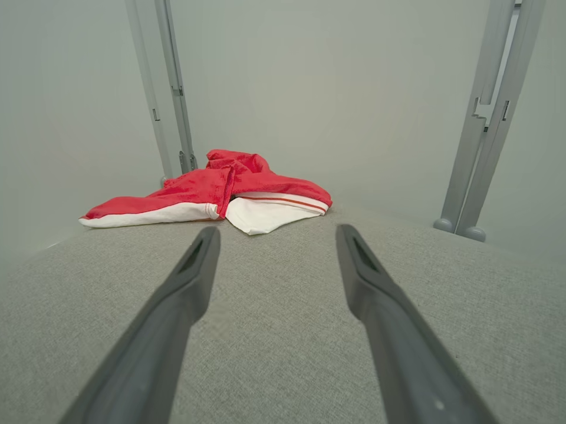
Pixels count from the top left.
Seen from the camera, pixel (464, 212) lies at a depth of 65.6 cm.
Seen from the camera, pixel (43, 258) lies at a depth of 38.1 cm.
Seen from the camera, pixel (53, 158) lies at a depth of 70.2 cm.
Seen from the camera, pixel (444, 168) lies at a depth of 64.8 cm.
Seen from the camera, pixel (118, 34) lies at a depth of 73.6 cm.
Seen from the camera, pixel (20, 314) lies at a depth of 29.1 cm.
